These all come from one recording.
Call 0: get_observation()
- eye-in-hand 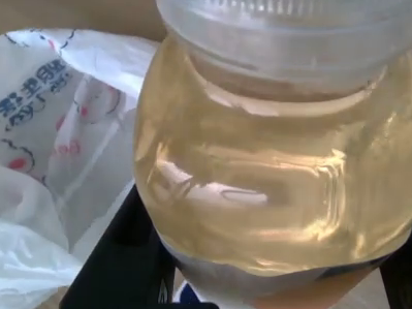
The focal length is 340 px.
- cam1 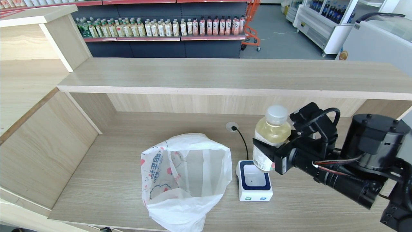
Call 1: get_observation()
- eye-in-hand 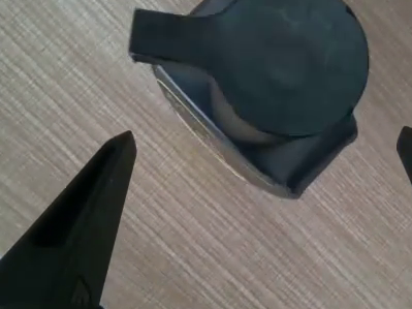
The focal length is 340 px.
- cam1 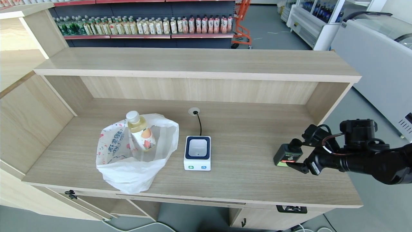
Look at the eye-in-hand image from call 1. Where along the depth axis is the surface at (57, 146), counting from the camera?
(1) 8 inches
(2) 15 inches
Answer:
1
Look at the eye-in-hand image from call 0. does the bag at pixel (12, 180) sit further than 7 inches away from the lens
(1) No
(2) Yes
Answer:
2
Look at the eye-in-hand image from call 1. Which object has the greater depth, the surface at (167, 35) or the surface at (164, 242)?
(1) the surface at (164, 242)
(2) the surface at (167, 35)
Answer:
1
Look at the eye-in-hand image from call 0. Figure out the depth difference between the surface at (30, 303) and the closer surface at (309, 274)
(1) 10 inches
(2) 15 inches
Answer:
1
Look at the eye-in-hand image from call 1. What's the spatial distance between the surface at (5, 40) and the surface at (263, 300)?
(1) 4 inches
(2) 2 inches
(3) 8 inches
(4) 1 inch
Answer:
3
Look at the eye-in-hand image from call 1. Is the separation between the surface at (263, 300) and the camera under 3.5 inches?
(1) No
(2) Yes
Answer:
1
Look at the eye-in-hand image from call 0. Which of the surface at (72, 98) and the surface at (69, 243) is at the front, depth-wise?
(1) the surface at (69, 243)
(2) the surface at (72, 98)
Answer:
1
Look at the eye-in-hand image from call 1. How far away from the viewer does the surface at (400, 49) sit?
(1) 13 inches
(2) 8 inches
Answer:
2
